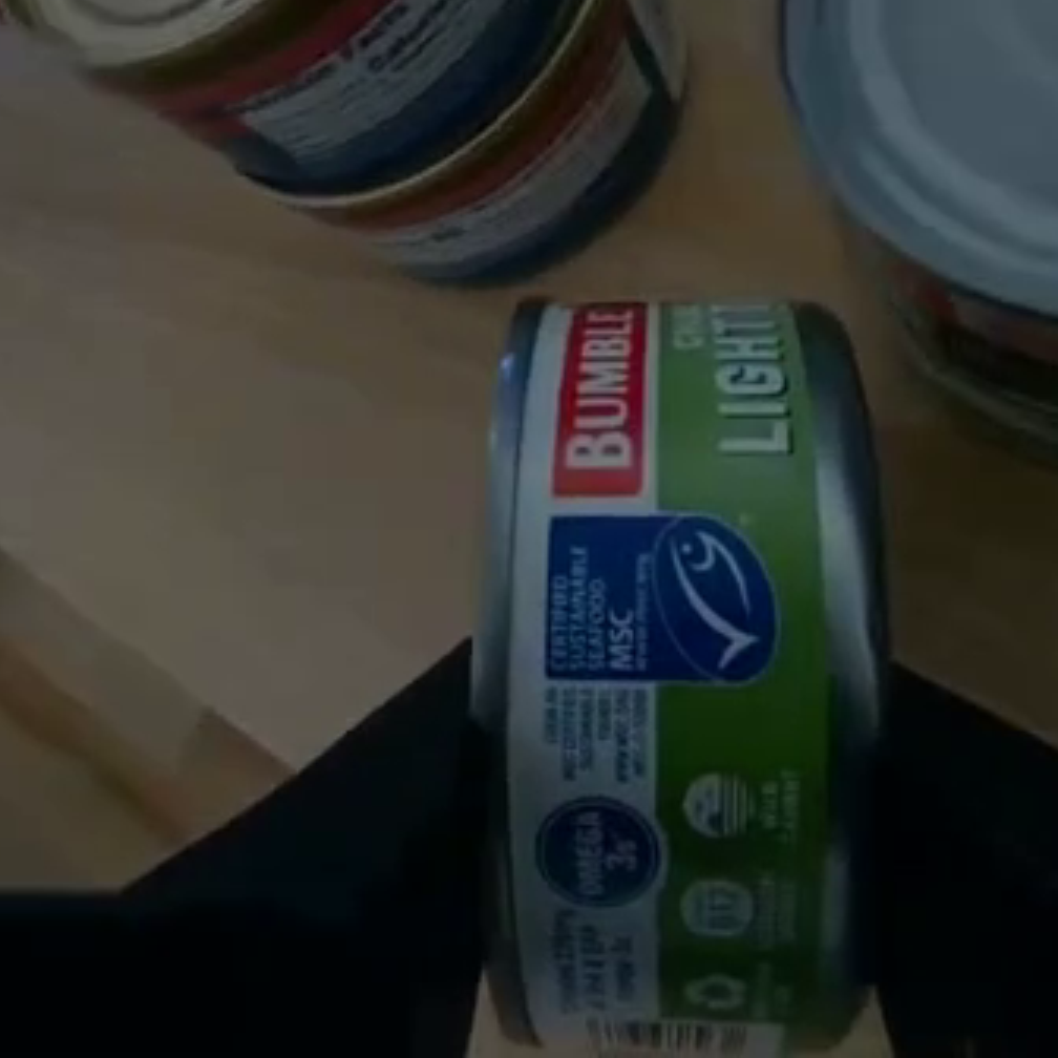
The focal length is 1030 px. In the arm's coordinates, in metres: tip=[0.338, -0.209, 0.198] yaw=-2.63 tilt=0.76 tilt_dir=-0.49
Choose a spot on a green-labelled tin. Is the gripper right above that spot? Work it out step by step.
Green-labelled tin: pixel (691, 650)
Going straight down, the gripper lands at: (655, 671)
Error right in the picture ≈ 0.015 m
Error up in the picture ≈ -0.002 m
Picture right, in the arm's axes = (cos(yaw), sin(yaw)) = (cos(-2.63), sin(-2.63)) = (-0.872, -0.490)
Picture up, in the arm's axes = (-sin(yaw), cos(yaw)) = (0.490, -0.872)
Move = error right × picture right + error up × picture up = 0.015 × (-0.872, -0.490) + (-0.002) × (0.490, -0.872) = (-0.014, -0.006) m
New position = tip + move = (0.338, -0.209) + (-0.014, -0.006) = (0.324, -0.215) m
Distance to move = √((-0.014)² + (-0.006)²) = 0.015 m
Lined up (within 0.02 m)? 0.015 < 0.02, so yes
